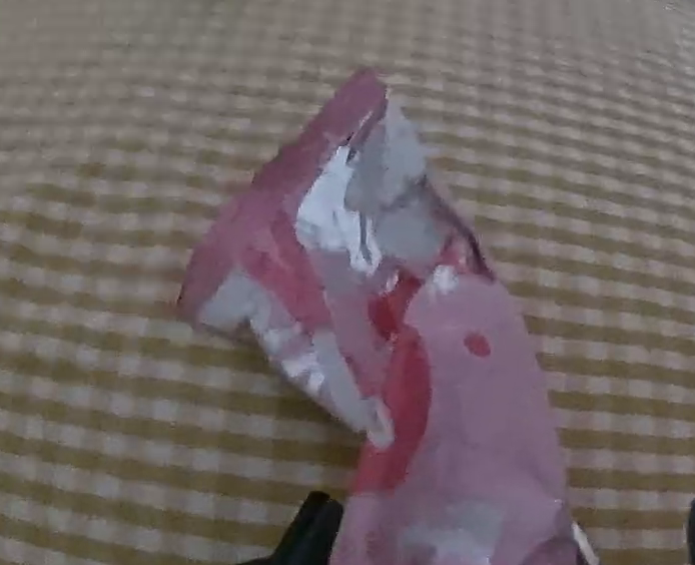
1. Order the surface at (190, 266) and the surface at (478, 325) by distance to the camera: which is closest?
surface at (478, 325)
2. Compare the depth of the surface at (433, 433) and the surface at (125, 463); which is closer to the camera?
surface at (433, 433)
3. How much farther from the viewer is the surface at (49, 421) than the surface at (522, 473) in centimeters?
3.8
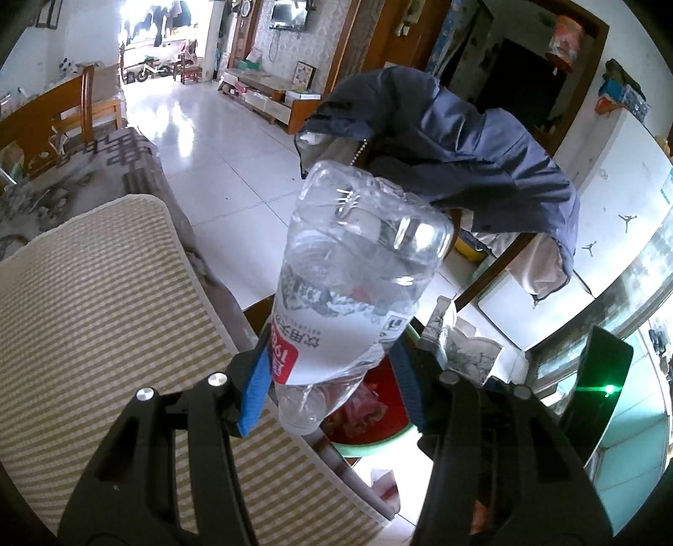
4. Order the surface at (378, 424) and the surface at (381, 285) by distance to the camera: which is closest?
surface at (381, 285)
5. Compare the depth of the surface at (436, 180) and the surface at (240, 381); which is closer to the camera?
surface at (240, 381)
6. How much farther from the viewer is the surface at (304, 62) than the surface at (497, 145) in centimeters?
187.5
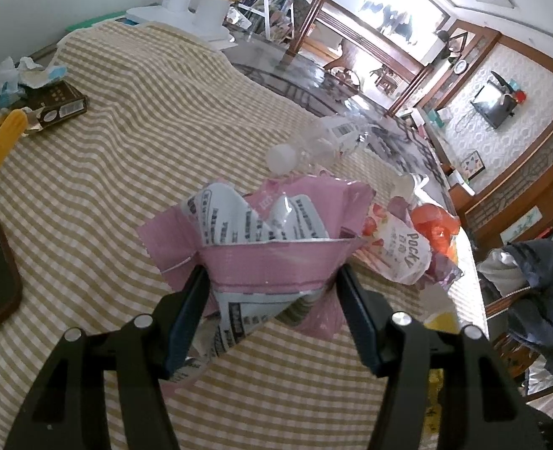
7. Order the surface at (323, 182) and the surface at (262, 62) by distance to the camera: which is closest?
surface at (323, 182)
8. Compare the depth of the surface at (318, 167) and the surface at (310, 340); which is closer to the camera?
surface at (310, 340)
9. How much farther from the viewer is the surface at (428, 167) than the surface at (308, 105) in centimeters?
14.7
